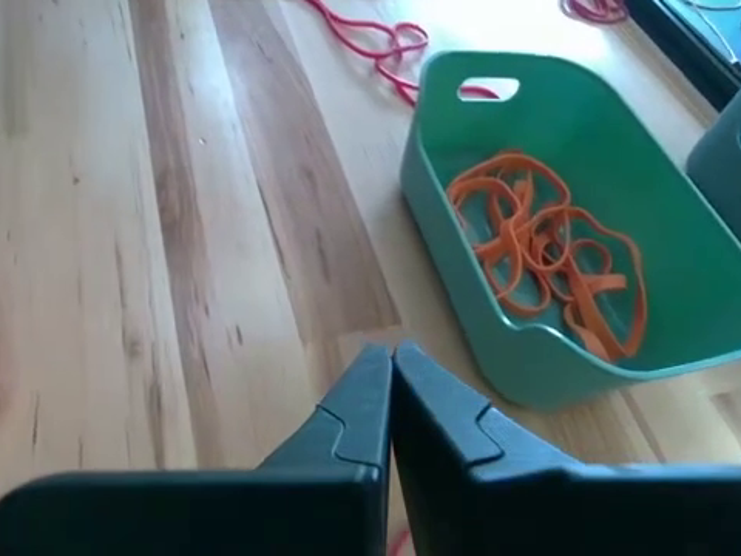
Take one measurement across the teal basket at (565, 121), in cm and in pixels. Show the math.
True span ~ 11.1 cm
Opposite edges: (440, 272), (676, 169)
Span in pixels = sqrt((676 - 440)**2 + (272 - 169)**2) = 257 px
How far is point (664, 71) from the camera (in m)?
0.392
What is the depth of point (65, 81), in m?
0.234
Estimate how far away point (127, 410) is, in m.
0.163
